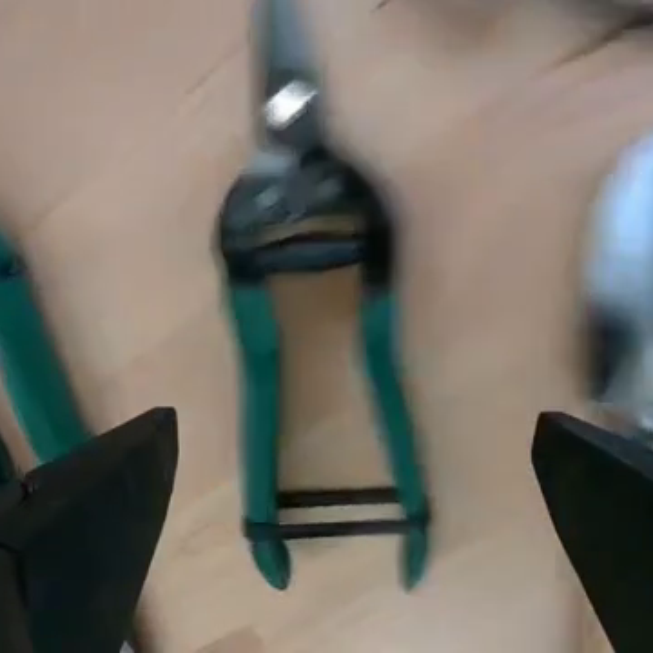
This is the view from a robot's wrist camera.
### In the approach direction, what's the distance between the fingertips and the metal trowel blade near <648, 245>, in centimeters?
4 cm ahead.

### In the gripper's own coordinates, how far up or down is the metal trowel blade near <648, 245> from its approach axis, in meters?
Move 0.03 m up.

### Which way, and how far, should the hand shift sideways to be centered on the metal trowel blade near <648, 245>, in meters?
My estimate is 0.07 m right.

